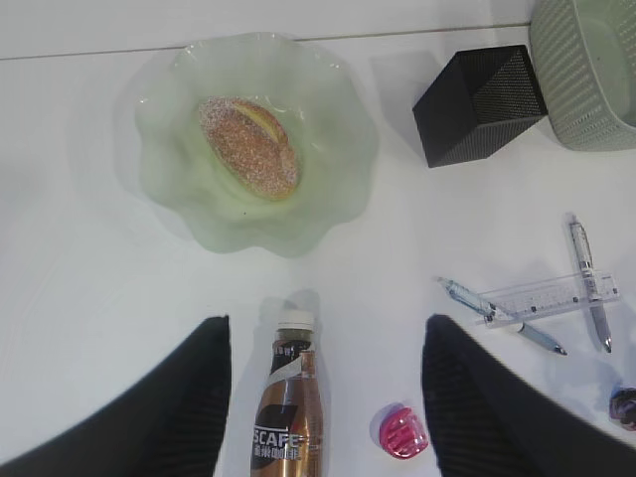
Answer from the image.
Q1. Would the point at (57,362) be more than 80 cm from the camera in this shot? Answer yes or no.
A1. No

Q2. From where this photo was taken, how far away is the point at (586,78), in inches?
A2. 19.1

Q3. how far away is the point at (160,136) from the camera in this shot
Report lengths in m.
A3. 0.439

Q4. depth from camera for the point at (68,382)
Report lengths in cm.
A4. 41.3

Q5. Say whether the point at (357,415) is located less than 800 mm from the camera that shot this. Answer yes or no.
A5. Yes

